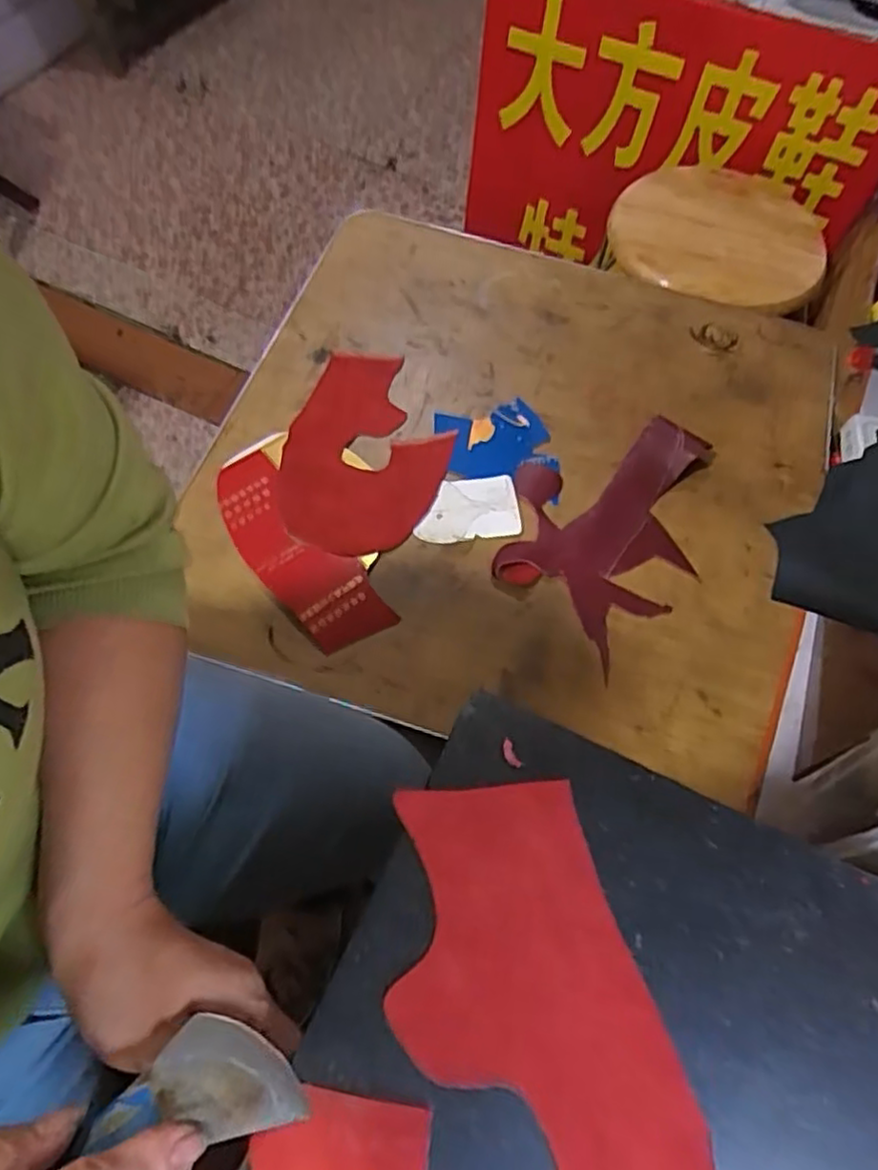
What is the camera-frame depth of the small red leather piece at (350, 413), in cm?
68.7
